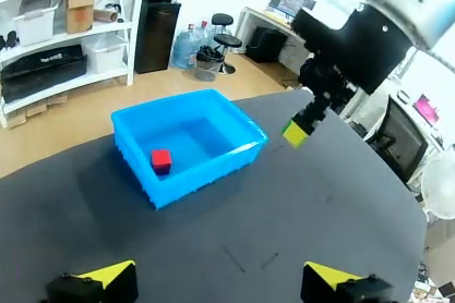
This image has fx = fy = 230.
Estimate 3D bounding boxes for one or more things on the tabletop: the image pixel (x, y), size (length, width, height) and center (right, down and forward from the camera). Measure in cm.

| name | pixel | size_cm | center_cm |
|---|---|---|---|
| blue plastic bin | [208, 137] | [23.7, 18.1, 7.4] | [-6.8, -2.0, 39.6] |

